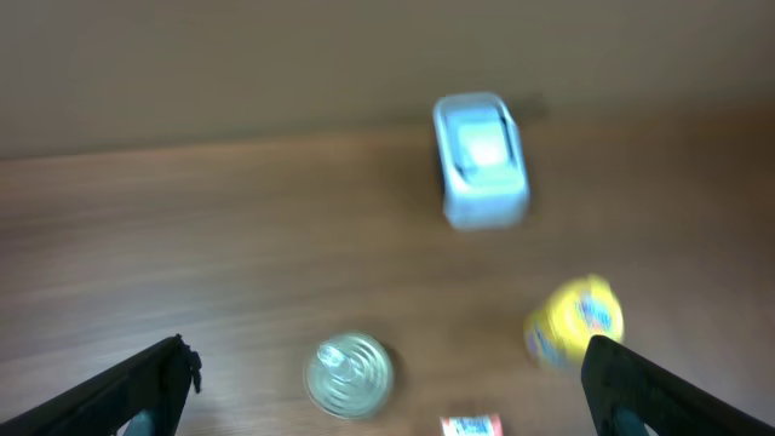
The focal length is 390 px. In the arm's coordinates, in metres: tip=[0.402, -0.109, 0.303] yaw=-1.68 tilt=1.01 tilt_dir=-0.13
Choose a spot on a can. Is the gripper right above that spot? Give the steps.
Can: pixel (579, 314)
Spot straight below the gripper: (373, 433)
Offset right in the image ≈ 0.174 m
Offset up in the image ≈ 0.085 m
Image right, in the arm's axes = (cos(yaw), sin(yaw)) = (cos(-1.68), sin(-1.68)) = (-0.109, -0.994)
Image up, in the arm's axes = (-sin(yaw), cos(yaw)) = (0.994, -0.109)
Move = offset right · image right + offset up · image up = 0.174 · (-0.109, -0.994) + 0.085 · (0.994, -0.109) = (0.066, -0.182) m
New position = tip + move = (0.402, -0.109) + (0.066, -0.182) = (0.468, -0.291) m
Distance to move = √(0.066² + (-0.182)²) = 0.194 m
Lined up (within 0.02 m)? 0.194 ≥ 0.02, so no
